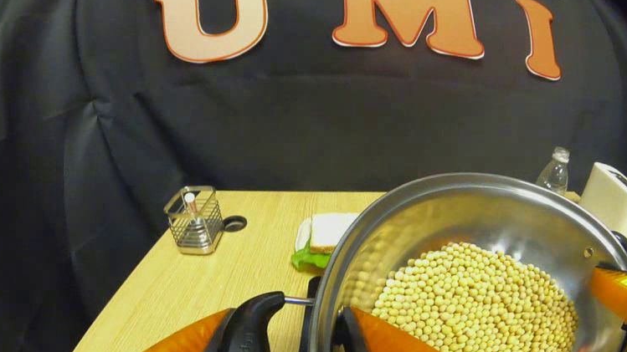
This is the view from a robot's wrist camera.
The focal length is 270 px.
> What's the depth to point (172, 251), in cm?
about 40.6 centimeters
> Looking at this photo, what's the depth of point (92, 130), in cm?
about 49.0 centimeters
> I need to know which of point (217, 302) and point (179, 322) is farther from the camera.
point (217, 302)
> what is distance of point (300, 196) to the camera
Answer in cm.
about 60.8 centimeters
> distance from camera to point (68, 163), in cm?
about 43.0 centimeters
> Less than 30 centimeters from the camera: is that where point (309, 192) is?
nope
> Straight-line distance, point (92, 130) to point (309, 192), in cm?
about 59.1 centimeters
